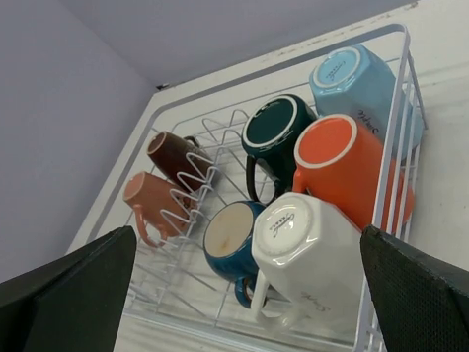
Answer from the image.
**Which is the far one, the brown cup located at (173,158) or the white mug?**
The brown cup.

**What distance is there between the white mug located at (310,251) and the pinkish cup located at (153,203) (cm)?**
Approx. 30.8 centimeters.

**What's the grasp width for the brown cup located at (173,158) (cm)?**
Approx. 9.2 centimeters.

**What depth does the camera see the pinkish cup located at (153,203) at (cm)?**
Approx. 51.3 centimeters.

